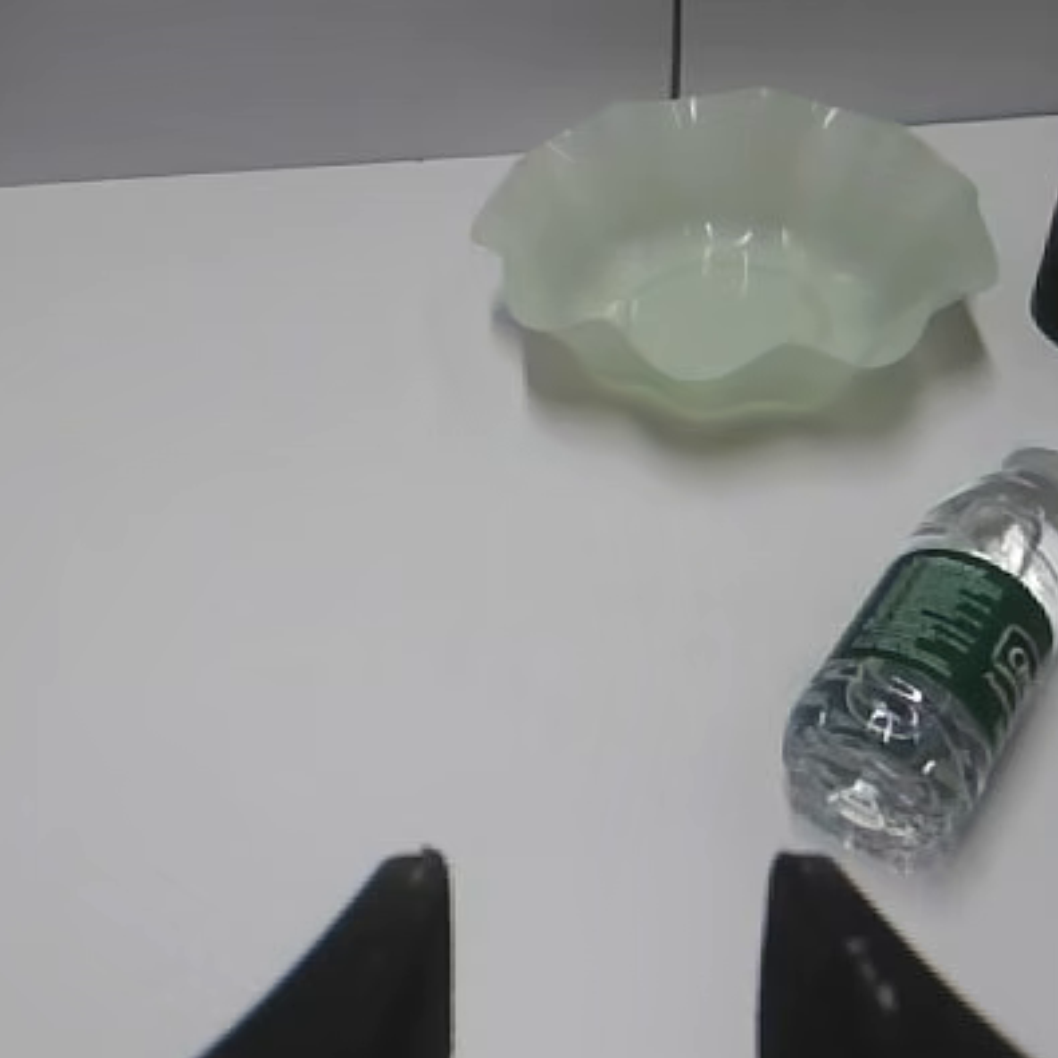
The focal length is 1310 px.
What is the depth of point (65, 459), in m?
0.537
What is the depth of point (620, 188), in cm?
61.2
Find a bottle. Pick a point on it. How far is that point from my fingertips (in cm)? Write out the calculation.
Where the fingertips would meet: pixel (604, 982), depth ~ 12.0 cm
Bottle: pixel (898, 729), depth ~ 37.1 cm
Forward = object depth - fingertip depth = 37.1 - 12.0 = 25.1 cm
Right of the fingertips ~ 8.9 cm
Down from the fingertips ~ 0.3 cm
Distance = sqrt(forward**2 + right**2 + down**2) = sqrt(25.1**2 + 8.9**2 + 0.3**2) = 26.6 cm
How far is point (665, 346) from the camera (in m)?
0.575
